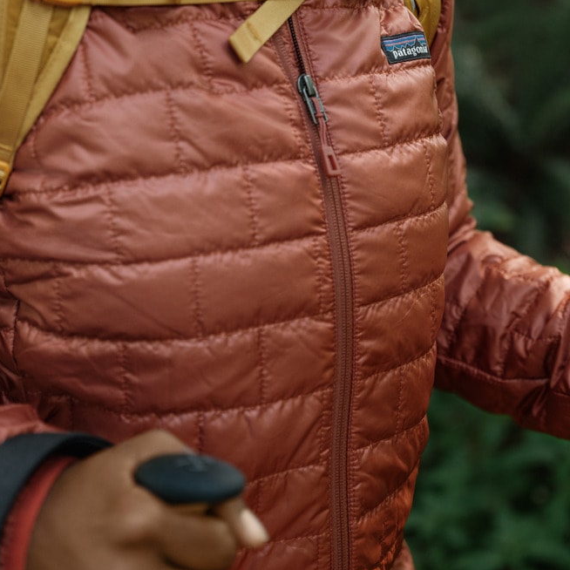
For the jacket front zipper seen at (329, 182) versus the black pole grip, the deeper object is the jacket front zipper.
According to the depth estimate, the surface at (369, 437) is 94 centimetres from the camera.
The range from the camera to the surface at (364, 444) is 93 centimetres.
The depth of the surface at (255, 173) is 87 centimetres.
